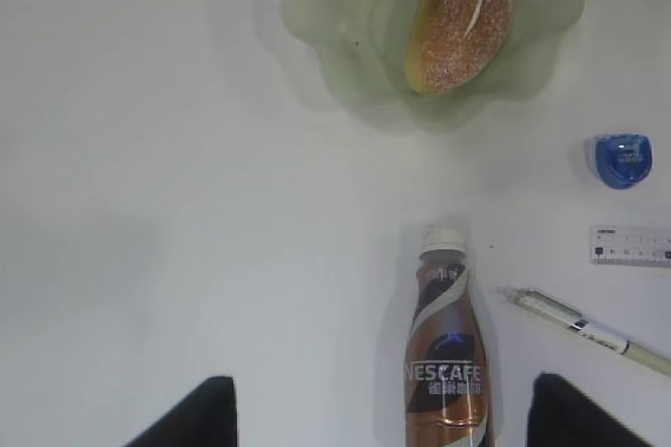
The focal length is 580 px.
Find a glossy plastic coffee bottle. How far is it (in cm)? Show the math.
Location: (448, 360)
Edges: (404, 361), (486, 360)
Apparent size = sqrt((486 - 404)^2 + (361 - 360)^2) = 82 px
Actual size ≈ 5.4 cm
Distance = focal length * actual size / apparent size = 580 * 5.4 / 82 = 38.2 cm
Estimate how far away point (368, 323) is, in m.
0.434
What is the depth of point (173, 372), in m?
0.431
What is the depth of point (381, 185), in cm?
45.2
